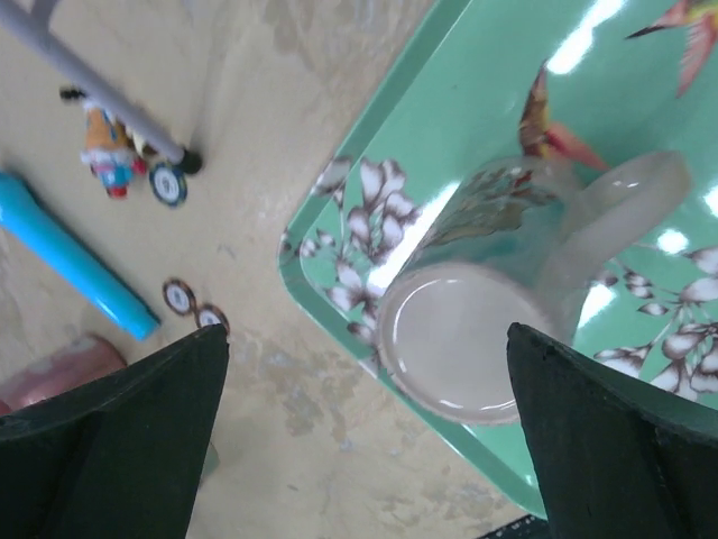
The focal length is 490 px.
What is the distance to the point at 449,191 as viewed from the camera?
30.9 centimetres

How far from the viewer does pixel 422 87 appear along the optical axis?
0.954 feet

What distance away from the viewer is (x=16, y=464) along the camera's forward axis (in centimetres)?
6.1

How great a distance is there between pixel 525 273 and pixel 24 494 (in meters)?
0.154

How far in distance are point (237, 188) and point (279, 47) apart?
0.113 metres

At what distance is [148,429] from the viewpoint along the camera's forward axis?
0.097 metres

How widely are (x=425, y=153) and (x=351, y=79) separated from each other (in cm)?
6.8

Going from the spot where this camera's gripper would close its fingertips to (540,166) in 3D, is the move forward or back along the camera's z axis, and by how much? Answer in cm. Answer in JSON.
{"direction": "forward", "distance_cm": 11.6}

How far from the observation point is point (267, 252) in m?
0.401

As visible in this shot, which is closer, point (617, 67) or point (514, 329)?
point (514, 329)

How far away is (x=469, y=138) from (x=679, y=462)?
0.250 meters

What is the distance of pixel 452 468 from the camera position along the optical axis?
408 mm

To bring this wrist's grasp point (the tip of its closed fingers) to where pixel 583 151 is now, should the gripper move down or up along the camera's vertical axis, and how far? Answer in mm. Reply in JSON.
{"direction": "up", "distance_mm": 93}

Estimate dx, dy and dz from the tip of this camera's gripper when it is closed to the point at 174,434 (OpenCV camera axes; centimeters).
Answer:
(-4.3, 0.9, -3.9)

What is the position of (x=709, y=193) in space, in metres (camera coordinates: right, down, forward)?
(0.182, -0.039, 0.248)

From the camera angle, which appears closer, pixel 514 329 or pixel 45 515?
pixel 45 515

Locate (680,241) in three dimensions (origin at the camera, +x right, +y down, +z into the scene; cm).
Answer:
(17.7, -1.5, 26.2)

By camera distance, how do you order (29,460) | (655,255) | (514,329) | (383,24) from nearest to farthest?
(29,460) < (514,329) < (655,255) < (383,24)

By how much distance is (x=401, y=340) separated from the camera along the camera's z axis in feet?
0.647

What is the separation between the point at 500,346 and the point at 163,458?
122 mm

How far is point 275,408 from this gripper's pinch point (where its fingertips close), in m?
0.355

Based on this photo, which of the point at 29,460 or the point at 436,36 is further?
the point at 436,36

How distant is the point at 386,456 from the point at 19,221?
418 mm

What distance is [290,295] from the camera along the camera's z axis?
0.410 metres

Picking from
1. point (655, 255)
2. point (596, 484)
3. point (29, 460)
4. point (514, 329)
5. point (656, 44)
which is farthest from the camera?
point (655, 255)

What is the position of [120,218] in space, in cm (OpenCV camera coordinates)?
(-22.5, -4.8, 46.2)

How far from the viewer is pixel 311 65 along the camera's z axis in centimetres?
32.1
